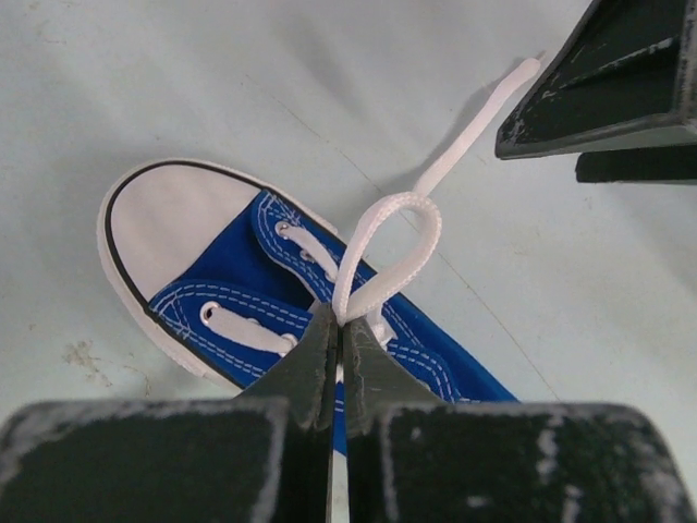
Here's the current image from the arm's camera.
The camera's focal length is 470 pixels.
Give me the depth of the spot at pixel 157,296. 18.7 cm
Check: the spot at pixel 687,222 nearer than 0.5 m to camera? Yes
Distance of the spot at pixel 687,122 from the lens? 12.5 cm
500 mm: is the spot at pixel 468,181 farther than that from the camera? No
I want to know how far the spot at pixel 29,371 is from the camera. 20.2 cm
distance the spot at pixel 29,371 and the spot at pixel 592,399 27.7 cm
